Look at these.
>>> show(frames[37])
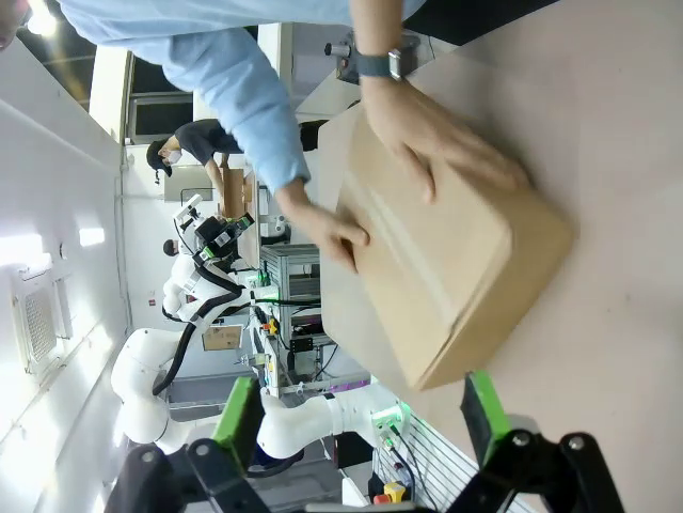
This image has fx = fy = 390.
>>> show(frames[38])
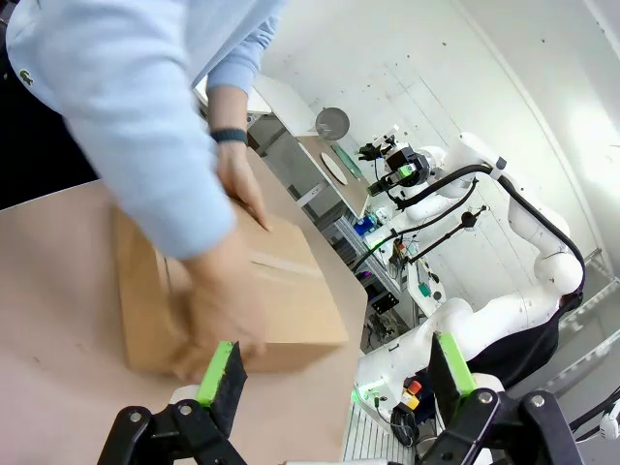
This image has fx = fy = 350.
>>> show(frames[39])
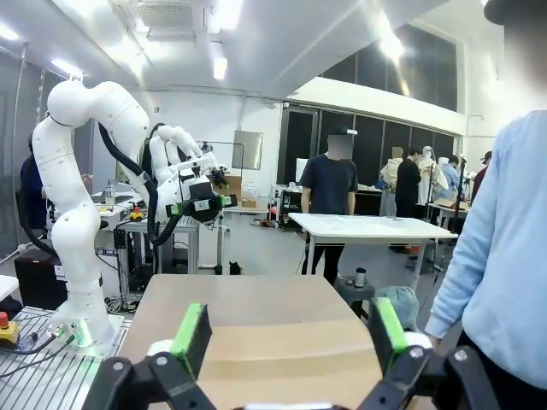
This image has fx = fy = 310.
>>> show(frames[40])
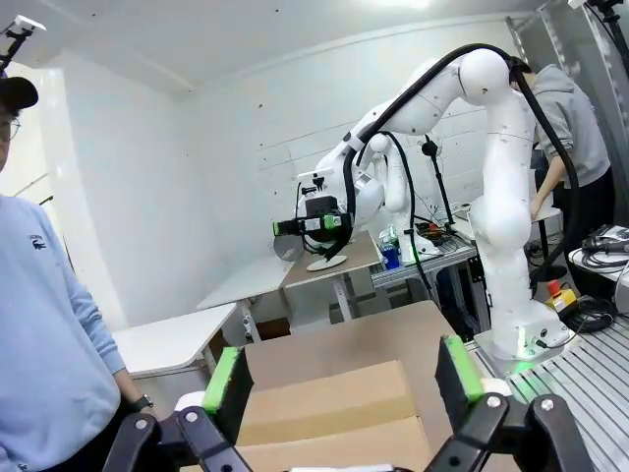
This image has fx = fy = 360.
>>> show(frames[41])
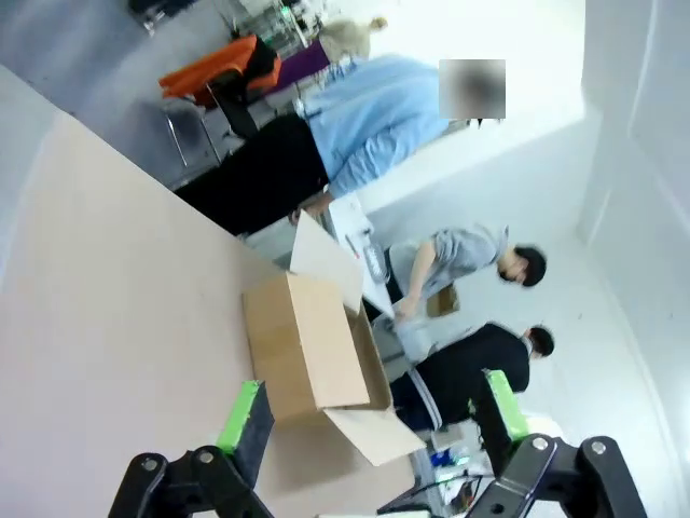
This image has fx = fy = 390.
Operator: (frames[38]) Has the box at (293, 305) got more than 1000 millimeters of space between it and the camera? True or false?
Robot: false
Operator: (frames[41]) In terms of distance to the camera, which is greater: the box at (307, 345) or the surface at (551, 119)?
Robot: the surface at (551, 119)
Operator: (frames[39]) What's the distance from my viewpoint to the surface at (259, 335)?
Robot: 516 millimeters
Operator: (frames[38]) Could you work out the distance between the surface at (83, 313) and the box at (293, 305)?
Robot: 291 millimeters
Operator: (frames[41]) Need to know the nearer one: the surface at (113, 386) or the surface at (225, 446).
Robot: the surface at (225, 446)
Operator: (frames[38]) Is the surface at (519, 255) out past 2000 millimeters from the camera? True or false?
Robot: true
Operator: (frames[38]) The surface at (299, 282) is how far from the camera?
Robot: 569 millimeters
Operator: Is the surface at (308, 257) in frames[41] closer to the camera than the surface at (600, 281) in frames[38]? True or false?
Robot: true
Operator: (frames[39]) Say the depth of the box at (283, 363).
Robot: 441 millimeters
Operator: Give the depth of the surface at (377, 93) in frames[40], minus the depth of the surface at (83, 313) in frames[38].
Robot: 2610 millimeters
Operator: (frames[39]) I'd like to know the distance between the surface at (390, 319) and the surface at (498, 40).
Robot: 6190 millimeters
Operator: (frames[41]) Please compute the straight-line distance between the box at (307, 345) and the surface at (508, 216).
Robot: 2557 millimeters
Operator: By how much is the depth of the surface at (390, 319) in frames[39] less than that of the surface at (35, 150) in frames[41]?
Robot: 238 millimeters
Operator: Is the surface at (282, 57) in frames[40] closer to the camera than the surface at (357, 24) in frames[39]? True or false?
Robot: false
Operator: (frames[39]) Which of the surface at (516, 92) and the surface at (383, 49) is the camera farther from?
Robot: the surface at (383, 49)
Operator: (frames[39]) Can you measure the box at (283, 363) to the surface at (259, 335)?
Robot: 86 millimeters
